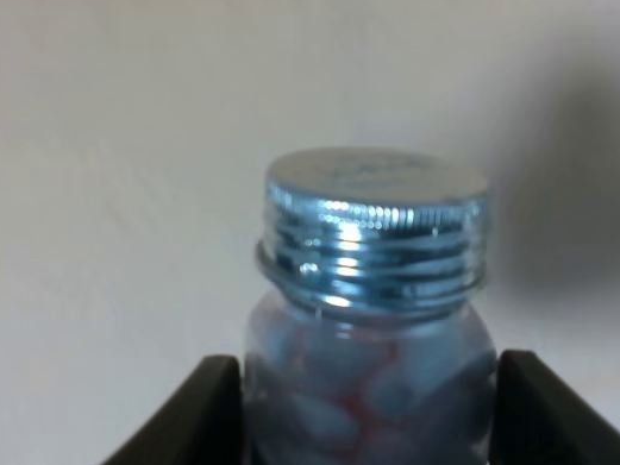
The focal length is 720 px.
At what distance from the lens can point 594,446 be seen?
88mm

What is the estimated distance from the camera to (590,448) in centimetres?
8.8

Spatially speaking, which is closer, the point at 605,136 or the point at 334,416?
the point at 334,416

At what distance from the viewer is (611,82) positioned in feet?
0.662

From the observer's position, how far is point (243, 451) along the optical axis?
0.401 ft

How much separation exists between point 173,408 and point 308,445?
0.020m

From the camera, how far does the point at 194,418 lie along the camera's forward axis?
98mm

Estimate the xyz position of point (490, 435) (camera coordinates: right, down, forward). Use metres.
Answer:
(0.030, 0.034, 0.120)

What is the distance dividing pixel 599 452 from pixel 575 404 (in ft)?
0.041

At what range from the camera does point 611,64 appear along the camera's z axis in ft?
0.660

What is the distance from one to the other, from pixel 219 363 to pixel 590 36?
0.148m

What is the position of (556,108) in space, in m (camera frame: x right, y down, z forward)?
(0.071, -0.036, 0.205)

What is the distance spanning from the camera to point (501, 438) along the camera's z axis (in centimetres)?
11.4

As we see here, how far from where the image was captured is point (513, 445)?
0.108m

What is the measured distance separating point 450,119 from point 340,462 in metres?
0.137
